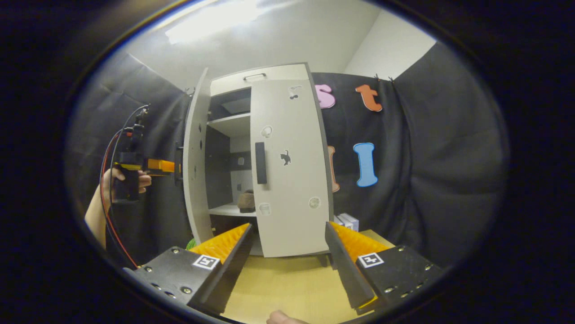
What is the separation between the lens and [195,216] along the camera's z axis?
40.3 centimetres

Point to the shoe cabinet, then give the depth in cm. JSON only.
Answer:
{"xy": [258, 74], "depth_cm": 56.3}

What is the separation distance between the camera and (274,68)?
0.57 m

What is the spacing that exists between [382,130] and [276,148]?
819 millimetres

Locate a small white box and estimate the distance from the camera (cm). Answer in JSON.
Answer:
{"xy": [348, 219], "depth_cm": 52.6}

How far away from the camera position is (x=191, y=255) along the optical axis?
0.195 feet

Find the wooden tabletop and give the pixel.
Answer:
(287, 288)

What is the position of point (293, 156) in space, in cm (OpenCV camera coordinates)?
(1.8, -3.2, 45.7)

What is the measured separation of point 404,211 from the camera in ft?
2.57

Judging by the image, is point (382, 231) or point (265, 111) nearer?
point (265, 111)

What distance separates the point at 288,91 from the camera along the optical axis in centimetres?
48.1

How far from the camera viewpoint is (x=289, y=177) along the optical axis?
1.475ft

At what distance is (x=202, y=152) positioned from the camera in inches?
20.45

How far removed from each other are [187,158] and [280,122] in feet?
1.16

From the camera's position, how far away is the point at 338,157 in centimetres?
81.5

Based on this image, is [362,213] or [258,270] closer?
[258,270]

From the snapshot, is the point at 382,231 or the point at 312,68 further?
the point at 312,68

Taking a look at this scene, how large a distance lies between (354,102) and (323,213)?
0.85 metres

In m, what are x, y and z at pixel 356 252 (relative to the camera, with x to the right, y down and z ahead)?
(0.051, 0.072, 0.078)

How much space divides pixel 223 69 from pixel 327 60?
1464 millimetres

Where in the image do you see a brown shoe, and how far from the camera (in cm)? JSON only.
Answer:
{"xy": [246, 201], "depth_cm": 50.9}
